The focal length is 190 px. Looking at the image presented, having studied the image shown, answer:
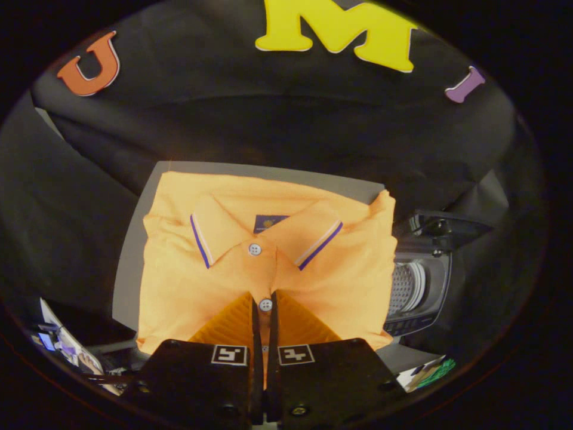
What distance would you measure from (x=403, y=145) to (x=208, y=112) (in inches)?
27.84

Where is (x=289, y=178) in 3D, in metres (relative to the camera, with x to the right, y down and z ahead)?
(0.004, -0.060, 0.273)

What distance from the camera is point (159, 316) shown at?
12.2 centimetres

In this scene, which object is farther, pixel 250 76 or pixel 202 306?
pixel 250 76

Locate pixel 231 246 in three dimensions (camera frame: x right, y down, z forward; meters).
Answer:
(-0.045, 0.030, 0.155)

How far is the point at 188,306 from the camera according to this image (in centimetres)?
12.8

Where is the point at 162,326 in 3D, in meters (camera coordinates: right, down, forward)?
(-0.108, 0.116, 0.116)

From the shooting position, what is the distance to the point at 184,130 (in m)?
0.56

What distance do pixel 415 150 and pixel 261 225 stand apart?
29.64 inches

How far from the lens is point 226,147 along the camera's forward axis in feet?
2.26

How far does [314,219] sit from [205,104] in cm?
53.2

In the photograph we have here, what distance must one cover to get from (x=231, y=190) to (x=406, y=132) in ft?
2.19

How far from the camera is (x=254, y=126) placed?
22.70 inches

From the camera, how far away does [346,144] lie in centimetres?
65.5

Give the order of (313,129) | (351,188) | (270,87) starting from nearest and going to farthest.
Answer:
(351,188), (270,87), (313,129)

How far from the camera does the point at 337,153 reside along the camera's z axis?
2.362ft

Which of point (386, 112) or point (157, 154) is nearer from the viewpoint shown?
point (386, 112)

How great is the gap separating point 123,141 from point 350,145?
942mm

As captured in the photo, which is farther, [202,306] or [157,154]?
[157,154]

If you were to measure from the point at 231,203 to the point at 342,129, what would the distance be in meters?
0.56

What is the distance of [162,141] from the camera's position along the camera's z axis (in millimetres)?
599

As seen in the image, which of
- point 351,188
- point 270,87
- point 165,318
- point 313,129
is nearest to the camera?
point 165,318

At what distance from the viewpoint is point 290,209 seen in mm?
195
